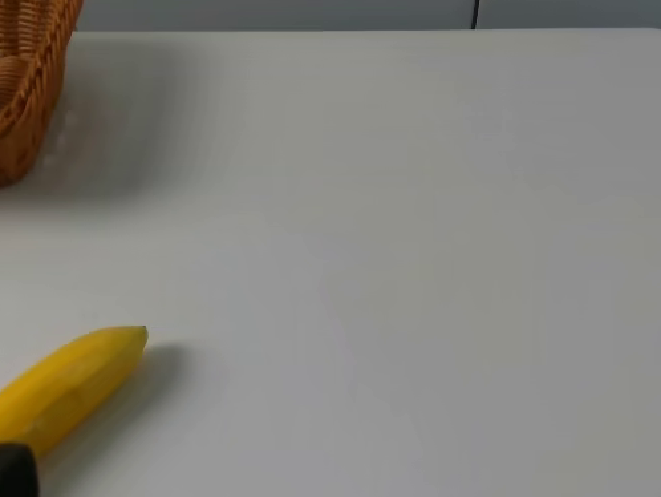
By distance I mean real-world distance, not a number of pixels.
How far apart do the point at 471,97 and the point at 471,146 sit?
0.192 ft

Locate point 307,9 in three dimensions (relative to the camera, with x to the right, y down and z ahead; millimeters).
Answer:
(-21, -219, 744)

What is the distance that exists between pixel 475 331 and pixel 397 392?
0.063 m

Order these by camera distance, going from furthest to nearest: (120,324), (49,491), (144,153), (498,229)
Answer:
(144,153) > (498,229) > (120,324) > (49,491)

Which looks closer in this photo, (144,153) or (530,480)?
(530,480)

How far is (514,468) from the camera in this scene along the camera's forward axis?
400 mm

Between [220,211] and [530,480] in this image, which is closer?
[530,480]

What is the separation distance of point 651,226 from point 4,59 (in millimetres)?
486

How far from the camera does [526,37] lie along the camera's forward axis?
0.667 meters

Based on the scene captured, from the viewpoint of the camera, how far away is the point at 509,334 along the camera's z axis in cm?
45.8

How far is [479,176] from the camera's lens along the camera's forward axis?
55.0 cm

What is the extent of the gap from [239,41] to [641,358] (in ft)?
1.310

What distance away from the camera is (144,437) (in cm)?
41.1

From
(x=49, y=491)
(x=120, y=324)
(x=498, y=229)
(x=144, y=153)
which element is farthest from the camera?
(x=144, y=153)

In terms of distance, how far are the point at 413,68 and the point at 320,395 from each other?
1.021ft

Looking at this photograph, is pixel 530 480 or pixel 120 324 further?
pixel 120 324

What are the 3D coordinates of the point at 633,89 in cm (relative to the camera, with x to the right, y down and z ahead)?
(23.0, -12.0, 61.7)

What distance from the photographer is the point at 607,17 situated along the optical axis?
731 millimetres

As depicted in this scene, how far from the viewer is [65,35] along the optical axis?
557 millimetres

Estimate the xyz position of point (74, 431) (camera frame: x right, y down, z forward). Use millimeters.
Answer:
(-132, 95, 413)

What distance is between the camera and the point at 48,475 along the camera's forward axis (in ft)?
1.300

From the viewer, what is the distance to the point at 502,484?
395mm

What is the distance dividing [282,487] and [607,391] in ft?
0.594
